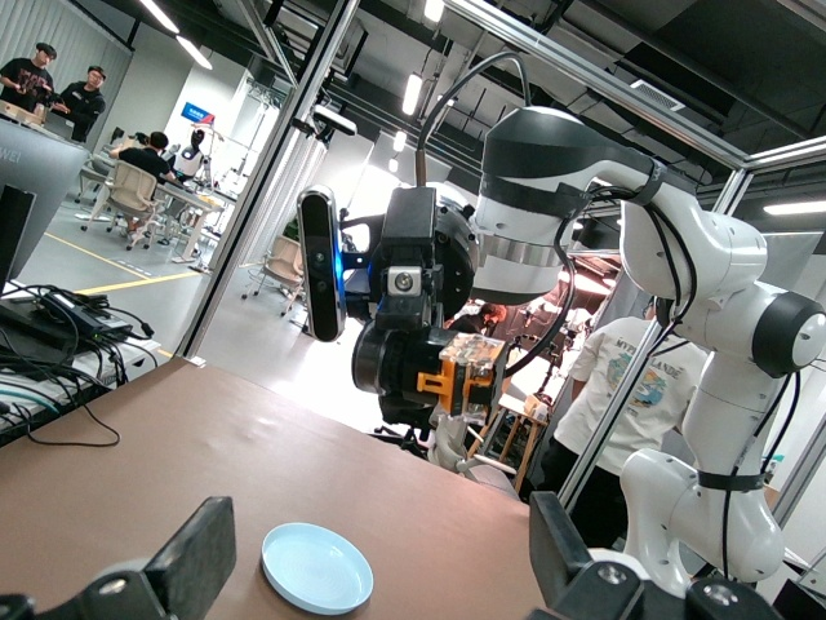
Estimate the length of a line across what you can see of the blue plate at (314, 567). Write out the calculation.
True span ≈ 18.1 cm
Edge pixels: (263, 543), (368, 596)
Span in pixels = √((368 − 263)² + (596 − 543)²) = 118 px
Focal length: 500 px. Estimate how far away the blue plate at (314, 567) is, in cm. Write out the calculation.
Depth = focal length × true span / span in pixels = 500 × 18.1 / 118 = 76.7 cm
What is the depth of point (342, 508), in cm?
101.6
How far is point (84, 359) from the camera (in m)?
1.081
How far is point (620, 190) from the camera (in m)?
0.510
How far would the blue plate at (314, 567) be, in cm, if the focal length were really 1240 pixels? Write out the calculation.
Depth = focal length × true span / span in pixels = 1240 × 18.1 / 118 = 190.2 cm
